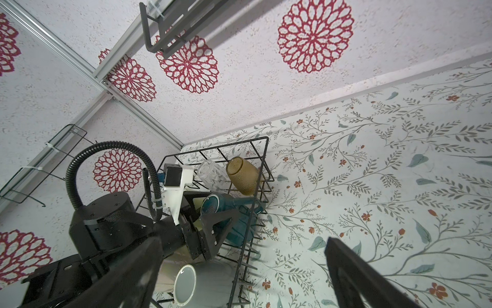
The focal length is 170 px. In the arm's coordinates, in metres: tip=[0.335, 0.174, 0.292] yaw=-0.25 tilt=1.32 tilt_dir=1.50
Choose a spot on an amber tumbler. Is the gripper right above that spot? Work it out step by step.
Amber tumbler: at (241, 170)
Going straight down, the gripper lands at: (347, 303)
Error right in the picture ≈ -0.118 m
Error up in the picture ≈ 0.219 m
Picture right, in the arm's axes = (cos(yaw), sin(yaw)) = (cos(-0.25), sin(-0.25)) = (0.969, -0.247)
Picture up, in the arm's axes = (-sin(yaw), cos(yaw)) = (0.247, 0.969)
Move = error right · picture right + error up · picture up = -0.118 · (0.969, -0.247) + 0.219 · (0.247, 0.969) = (-0.060, 0.241) m
Goal = tip + move = (0.335, 0.174) + (-0.060, 0.241) = (0.275, 0.415) m
Length of the move = √((-0.060)² + 0.241²) = 0.248 m
Lined up (within 0.02 m)? 0.248 ≥ 0.02, so no
